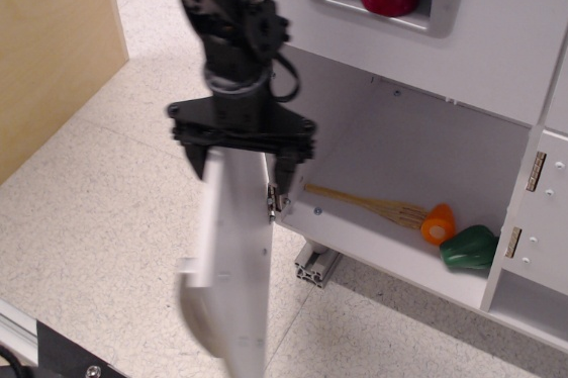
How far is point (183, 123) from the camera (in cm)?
43.2
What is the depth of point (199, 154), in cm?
43.2
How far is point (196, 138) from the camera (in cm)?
42.7
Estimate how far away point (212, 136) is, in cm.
43.0
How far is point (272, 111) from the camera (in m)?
0.422
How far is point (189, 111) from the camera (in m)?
0.420
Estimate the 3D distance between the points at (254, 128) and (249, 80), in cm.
4.4
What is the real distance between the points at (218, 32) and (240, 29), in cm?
1.2
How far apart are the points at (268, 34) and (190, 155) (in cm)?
12.4
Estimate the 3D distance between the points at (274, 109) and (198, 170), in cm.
7.6
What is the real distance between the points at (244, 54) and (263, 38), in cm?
1.4
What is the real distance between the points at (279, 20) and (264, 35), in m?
0.019
